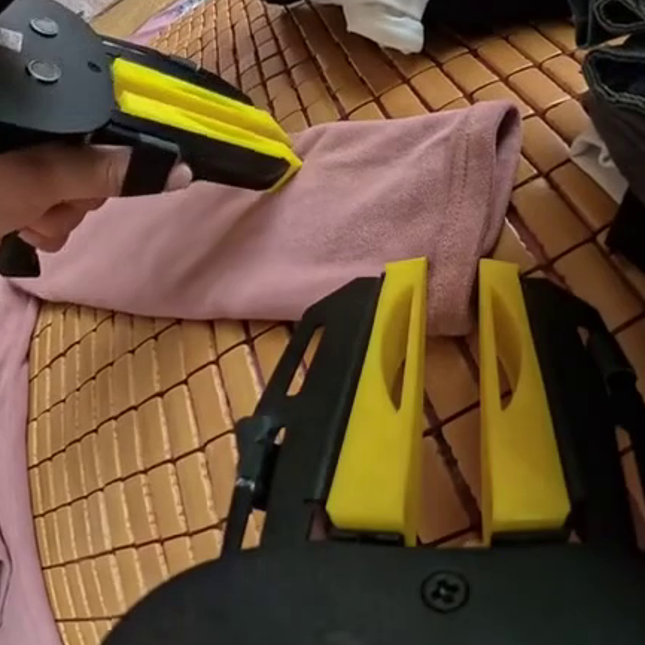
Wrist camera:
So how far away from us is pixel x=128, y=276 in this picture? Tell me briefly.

The depth of pixel x=128, y=276 is 0.289 meters.

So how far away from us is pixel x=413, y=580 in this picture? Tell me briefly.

The depth of pixel x=413, y=580 is 0.049 meters.

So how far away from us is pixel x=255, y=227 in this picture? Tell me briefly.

The depth of pixel x=255, y=227 is 0.232 meters.

